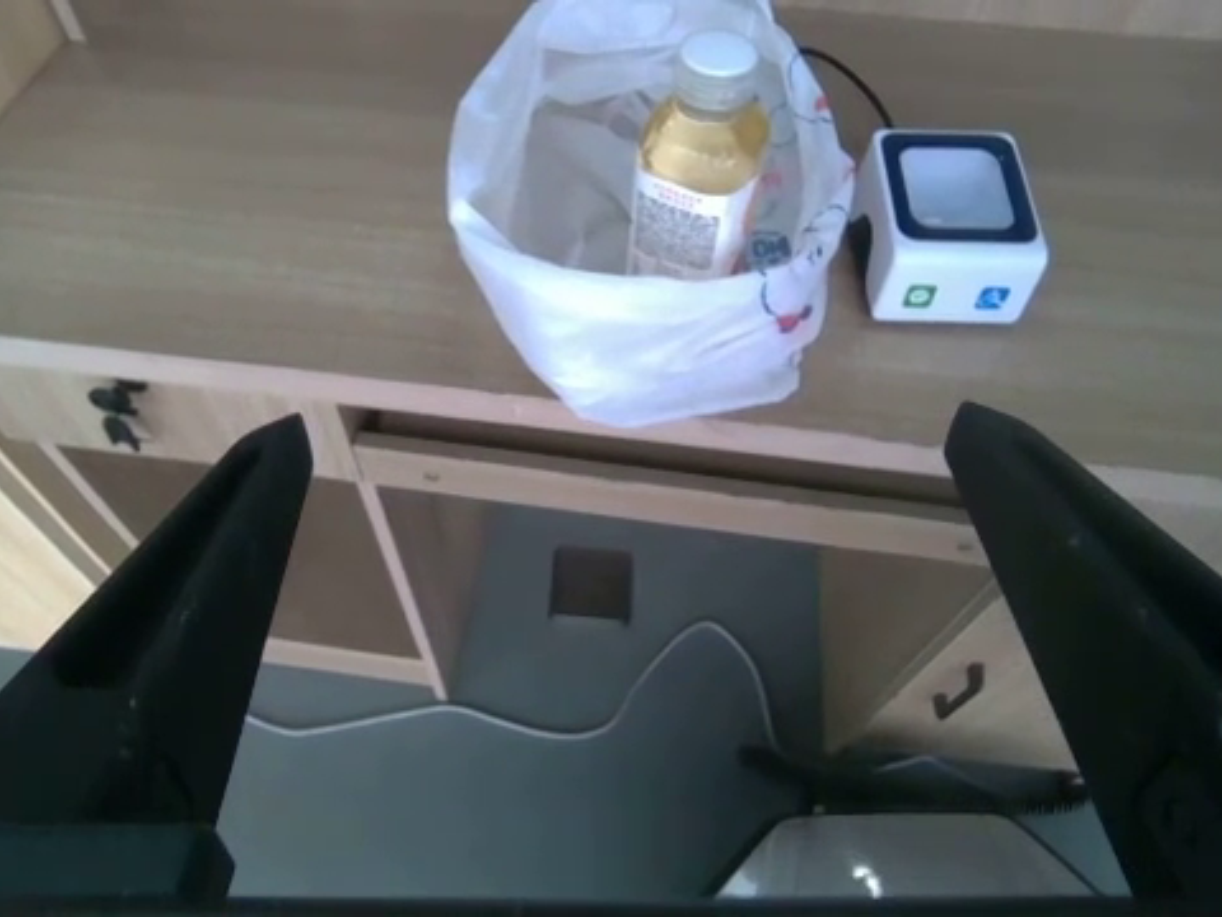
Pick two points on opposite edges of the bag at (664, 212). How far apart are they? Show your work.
True span: about 22.1 cm
Opposite edges: (449, 212), (846, 212)
Apparent span = 846 - 449 = 397 px
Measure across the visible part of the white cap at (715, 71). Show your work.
True span: about 3.4 cm
Opposite edges: (678, 71), (754, 71)
Apparent span = 754 - 678 = 76 px
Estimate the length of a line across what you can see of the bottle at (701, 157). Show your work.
True span: about 6.1 cm
Opposite edges: (640, 143), (759, 171)
Apparent span = sqrt((759 - 640)^2 + (171 - 143)^2) = 122 px
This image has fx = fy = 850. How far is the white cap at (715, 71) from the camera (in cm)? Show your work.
Distance = focal length * true span / apparent span = 850 * 3.4 / 76 = 38.0 cm
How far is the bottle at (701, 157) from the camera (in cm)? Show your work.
Distance = focal length * true span / apparent span = 850 * 6.1 / 122 = 42.5 cm
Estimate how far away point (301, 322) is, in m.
0.526
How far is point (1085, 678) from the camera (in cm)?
9.6
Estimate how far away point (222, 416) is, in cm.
58.1
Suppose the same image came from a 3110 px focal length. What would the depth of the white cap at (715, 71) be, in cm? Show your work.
Distance = focal length * true span / apparent span = 3110 * 3.4 / 76 = 139.1 cm
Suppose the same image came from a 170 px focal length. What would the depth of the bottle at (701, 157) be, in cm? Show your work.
Distance = focal length * true span / apparent span = 170 * 6.1 / 122 = 8.5 cm
